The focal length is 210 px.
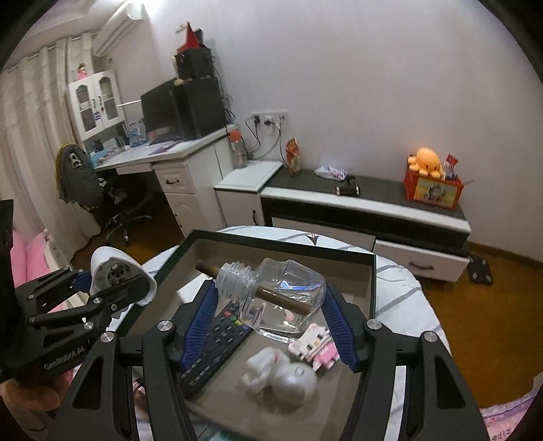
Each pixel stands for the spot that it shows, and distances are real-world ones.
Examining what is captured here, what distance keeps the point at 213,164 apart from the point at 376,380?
1.279m

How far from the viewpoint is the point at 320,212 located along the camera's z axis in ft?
3.414

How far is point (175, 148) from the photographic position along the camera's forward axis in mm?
1043

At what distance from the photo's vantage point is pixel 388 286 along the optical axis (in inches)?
9.90

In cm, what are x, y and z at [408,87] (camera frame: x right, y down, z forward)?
(74.8, -77.1, 71.5)

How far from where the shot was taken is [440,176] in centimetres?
77.1

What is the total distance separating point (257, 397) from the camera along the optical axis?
0.173m

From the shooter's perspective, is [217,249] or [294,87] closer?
[217,249]

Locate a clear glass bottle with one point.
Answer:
(282,299)

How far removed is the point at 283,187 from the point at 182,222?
72.4cm

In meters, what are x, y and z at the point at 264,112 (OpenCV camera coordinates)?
(-0.018, -0.759, 1.174)

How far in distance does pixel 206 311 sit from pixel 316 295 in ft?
0.198

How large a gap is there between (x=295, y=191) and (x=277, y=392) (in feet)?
3.354

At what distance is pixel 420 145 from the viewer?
881 mm

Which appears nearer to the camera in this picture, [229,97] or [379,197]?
[379,197]

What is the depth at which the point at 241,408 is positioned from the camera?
6.44 inches

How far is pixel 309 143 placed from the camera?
3.940 ft

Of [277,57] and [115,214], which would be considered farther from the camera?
[115,214]
